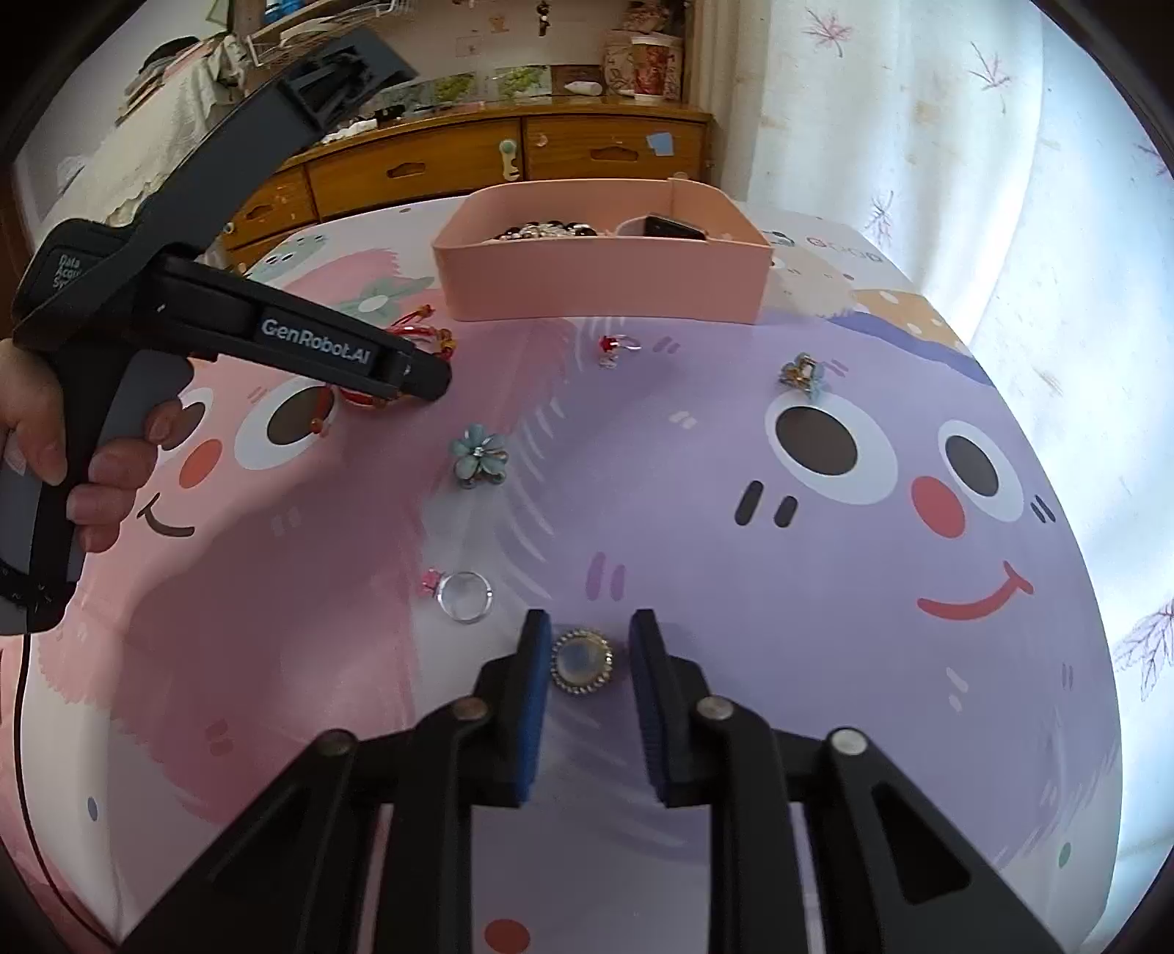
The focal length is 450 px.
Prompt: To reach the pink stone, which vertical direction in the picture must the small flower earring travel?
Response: down

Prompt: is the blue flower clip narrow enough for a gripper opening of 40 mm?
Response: yep

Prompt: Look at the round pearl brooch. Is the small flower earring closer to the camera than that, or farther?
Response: farther

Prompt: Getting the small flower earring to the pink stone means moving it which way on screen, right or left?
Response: left

